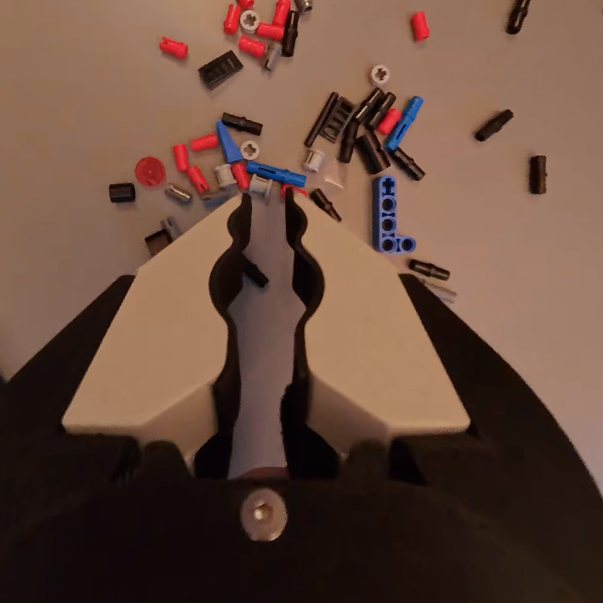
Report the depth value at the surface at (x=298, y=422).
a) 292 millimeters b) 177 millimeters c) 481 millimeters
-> b
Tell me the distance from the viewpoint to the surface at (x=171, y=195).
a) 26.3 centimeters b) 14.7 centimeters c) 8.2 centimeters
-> b
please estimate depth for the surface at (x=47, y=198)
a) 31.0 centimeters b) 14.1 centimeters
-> b
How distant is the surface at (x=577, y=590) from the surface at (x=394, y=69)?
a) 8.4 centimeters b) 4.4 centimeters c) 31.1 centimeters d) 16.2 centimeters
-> d
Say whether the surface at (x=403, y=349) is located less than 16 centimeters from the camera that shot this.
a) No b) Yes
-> b
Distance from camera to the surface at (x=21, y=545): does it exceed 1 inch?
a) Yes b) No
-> a
